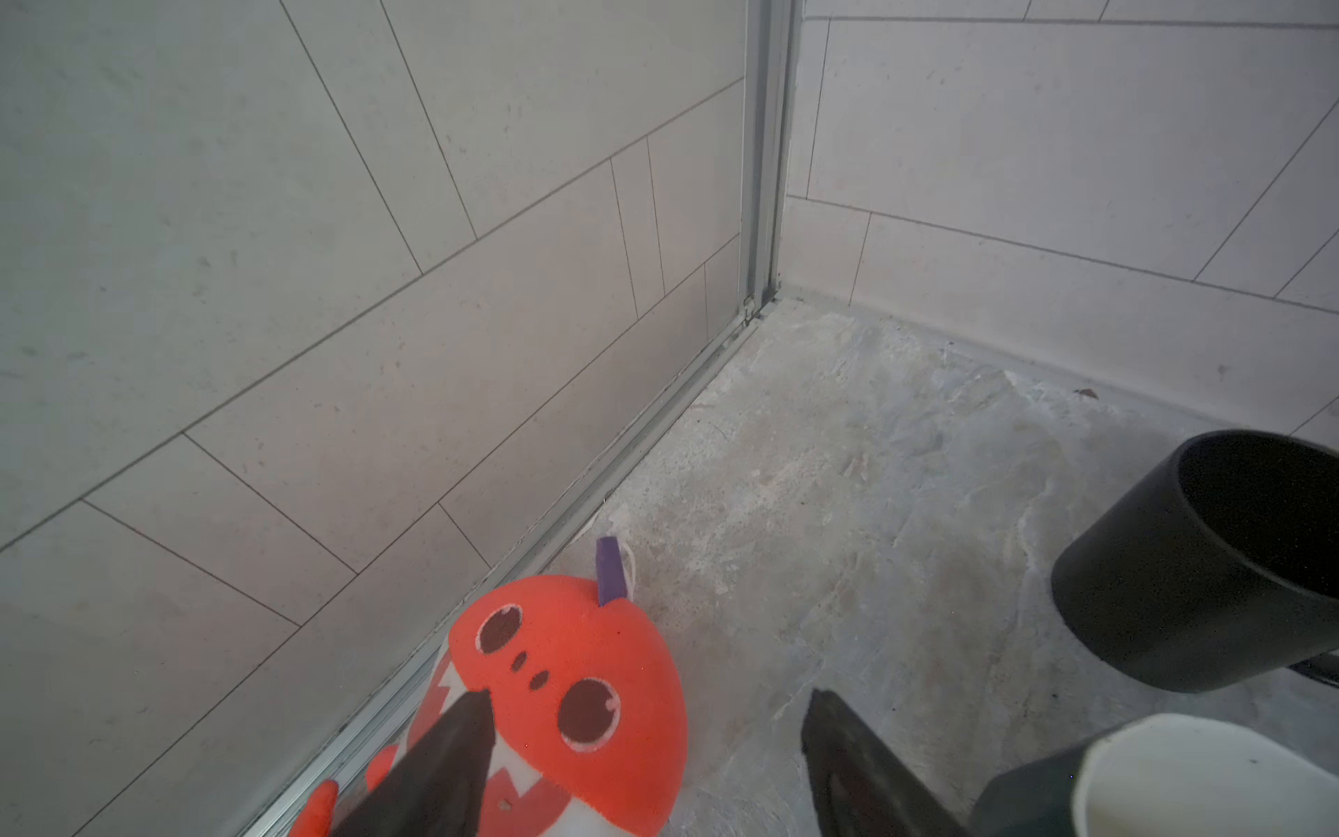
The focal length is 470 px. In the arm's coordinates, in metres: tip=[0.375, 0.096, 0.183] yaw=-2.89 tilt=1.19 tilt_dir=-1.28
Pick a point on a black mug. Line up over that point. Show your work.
Black mug: at (1197, 582)
Where the gripper would land: (679, 785)
Error right in the picture ≈ 0.218 m
Error up in the picture ≈ 0.062 m
Picture right, in the arm's axes = (cos(yaw), sin(yaw)) = (cos(-2.89), sin(-2.89)) = (-0.969, -0.249)
Picture up, in the arm's axes = (-sin(yaw), cos(yaw)) = (0.249, -0.969)
Move = error right × picture right + error up × picture up = 0.218 × (-0.969, -0.249) + 0.062 × (0.249, -0.969) = (-0.196, -0.114) m
New position = tip + move = (0.375, 0.096) + (-0.196, -0.114) = (0.179, -0.018) m
Length of the move = √((-0.196)² + (-0.114)²) = 0.227 m
Lined up already (within 0.02 m)? 0.227 ≥ 0.02, so no
